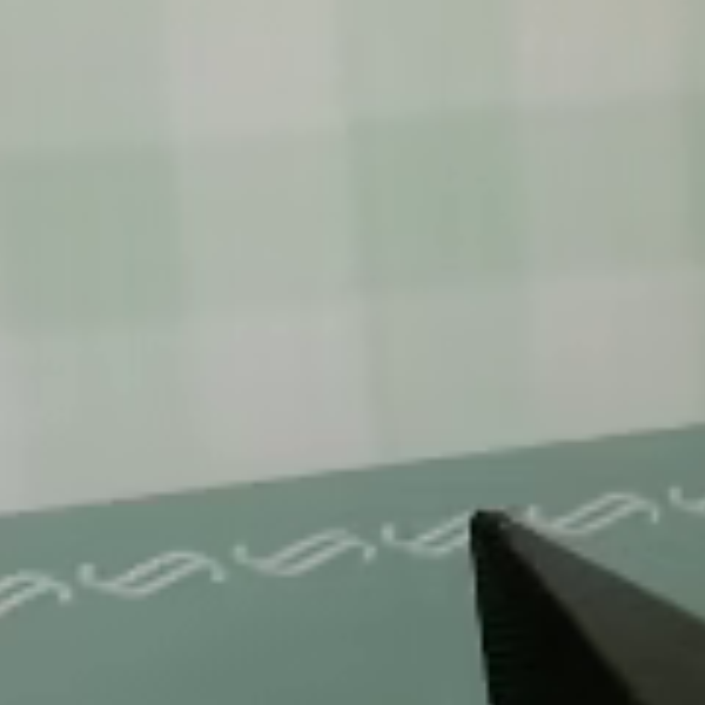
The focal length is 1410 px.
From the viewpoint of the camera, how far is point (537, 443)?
0.332 metres

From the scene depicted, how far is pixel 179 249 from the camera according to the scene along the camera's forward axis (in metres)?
0.306

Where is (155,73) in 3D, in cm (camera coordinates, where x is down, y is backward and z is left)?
(-6.0, -29.9, 4.2)

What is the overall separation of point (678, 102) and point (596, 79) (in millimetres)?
20

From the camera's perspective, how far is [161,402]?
31.0 centimetres

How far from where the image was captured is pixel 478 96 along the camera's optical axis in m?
0.317

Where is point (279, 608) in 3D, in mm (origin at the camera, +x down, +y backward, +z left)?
(58, -323, 17)

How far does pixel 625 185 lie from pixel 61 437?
5.49 inches

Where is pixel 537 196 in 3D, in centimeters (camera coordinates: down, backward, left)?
(-3.5, -32.3, -4.1)

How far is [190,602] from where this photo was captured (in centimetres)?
31.8

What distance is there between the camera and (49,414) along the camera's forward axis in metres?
0.304

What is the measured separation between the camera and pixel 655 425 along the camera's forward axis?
0.339m

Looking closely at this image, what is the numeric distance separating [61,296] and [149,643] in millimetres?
81

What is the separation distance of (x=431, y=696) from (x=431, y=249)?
0.344 ft

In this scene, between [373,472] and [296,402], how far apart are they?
0.97 inches

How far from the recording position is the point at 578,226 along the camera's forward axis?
1.073 ft

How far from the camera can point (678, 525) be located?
13.53 inches
